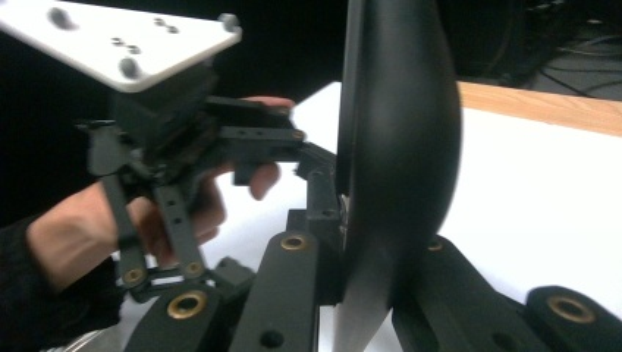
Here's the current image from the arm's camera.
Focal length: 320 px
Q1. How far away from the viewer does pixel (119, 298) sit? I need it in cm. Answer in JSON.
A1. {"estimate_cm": 24.1}

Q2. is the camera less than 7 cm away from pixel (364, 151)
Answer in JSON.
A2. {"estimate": true}

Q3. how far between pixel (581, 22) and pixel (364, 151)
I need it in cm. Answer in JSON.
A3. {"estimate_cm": 226.2}

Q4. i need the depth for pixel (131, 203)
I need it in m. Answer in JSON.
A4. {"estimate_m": 0.155}

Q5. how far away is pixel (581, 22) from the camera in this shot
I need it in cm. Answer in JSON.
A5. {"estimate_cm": 164.3}

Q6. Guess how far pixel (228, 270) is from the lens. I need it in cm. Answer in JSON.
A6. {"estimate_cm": 13.4}

